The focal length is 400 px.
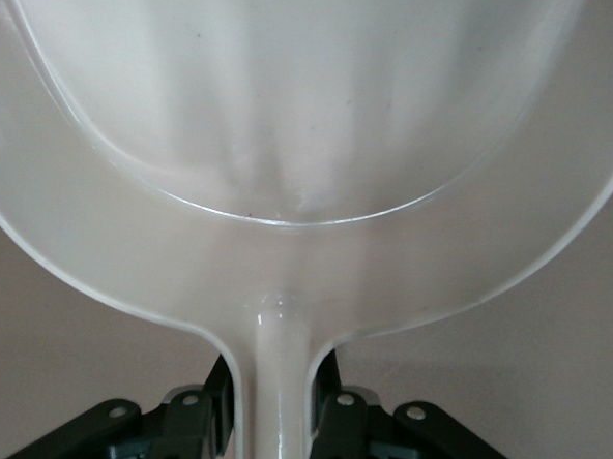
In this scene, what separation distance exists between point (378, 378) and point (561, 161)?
14.6 cm

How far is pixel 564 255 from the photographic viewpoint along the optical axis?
185 mm

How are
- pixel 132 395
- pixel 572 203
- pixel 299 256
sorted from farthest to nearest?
pixel 132 395
pixel 299 256
pixel 572 203

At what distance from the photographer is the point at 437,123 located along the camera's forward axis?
16.0cm

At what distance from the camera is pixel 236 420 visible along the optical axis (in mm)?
130

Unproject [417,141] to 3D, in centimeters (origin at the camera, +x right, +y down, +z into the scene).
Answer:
(4.5, -3.6, 16.3)

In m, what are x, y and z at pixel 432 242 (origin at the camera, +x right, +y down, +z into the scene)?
(0.048, 0.005, 0.154)

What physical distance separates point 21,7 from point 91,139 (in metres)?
0.050

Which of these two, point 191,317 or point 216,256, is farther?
point 216,256

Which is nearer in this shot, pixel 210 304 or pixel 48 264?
pixel 48 264

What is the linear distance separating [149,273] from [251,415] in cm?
6.1

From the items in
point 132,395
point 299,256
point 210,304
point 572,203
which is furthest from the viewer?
point 132,395

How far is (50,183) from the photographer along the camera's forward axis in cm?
14.1

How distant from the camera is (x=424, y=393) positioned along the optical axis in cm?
22.4

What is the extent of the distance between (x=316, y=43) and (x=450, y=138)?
0.211ft

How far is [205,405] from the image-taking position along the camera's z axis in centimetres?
11.4

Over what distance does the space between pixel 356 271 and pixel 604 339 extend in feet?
0.470

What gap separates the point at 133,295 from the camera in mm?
132

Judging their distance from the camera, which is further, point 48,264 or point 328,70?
point 328,70

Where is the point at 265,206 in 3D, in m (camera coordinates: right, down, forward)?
(-0.018, -0.010, 0.177)

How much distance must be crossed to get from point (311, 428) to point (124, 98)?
0.471 ft

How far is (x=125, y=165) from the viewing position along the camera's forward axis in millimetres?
169

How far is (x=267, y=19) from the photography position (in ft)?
0.485
